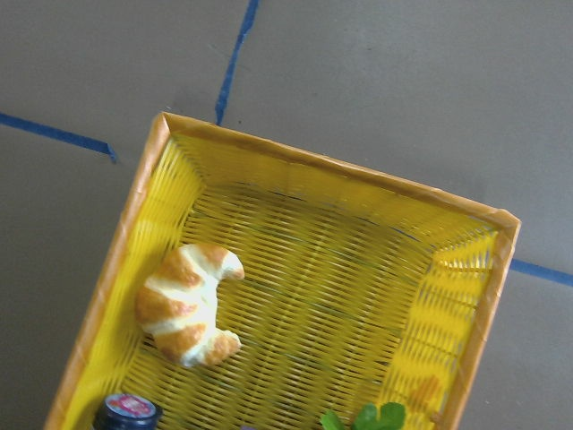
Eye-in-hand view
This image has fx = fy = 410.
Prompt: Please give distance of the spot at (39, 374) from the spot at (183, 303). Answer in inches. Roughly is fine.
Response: 7 in

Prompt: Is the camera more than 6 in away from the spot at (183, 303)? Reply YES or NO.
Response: YES

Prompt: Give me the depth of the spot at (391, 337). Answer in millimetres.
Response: 361 mm

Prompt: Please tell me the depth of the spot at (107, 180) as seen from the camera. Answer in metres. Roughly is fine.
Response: 0.38 m

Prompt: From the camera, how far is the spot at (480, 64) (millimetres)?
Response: 381 mm

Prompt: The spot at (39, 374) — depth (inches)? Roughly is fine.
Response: 14 in

